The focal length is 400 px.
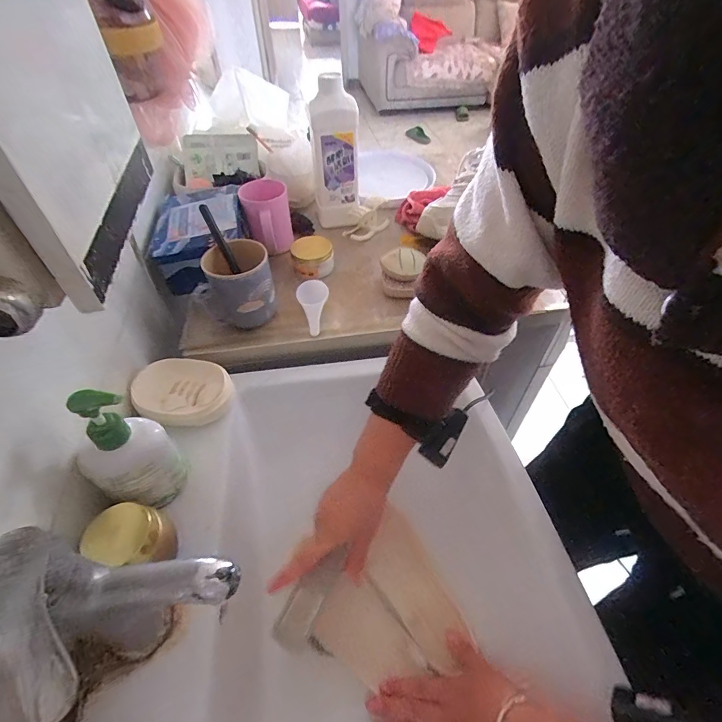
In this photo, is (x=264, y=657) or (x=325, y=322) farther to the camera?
(x=325, y=322)

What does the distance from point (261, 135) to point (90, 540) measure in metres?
0.73

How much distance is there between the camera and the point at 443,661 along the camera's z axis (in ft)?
1.37

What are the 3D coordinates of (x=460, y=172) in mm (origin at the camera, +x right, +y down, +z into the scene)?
(169, -319, 673)

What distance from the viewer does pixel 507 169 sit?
0.26 metres

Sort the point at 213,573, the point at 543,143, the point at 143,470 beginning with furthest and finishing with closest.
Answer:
the point at 143,470, the point at 213,573, the point at 543,143

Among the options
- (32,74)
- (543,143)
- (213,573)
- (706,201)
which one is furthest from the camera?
(32,74)

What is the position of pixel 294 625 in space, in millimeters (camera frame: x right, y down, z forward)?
(-67, 267, 401)

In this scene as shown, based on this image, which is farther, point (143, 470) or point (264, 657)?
point (264, 657)

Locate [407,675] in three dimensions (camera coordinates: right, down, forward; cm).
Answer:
(4.9, 33.3, 42.1)

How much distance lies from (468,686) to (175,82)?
0.78 metres

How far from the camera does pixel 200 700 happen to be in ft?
1.02

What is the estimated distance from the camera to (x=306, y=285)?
599mm

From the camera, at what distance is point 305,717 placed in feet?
1.30

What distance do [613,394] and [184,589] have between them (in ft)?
1.00

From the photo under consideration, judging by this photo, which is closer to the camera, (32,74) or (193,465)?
(193,465)

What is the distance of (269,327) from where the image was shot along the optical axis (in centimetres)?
57.9

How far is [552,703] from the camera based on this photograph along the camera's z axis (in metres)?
0.33

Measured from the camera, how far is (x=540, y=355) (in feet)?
2.27

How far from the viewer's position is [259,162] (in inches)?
30.27

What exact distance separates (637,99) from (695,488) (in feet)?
0.60

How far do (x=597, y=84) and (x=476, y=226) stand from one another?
0.493 feet

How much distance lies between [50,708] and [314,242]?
59.5 centimetres
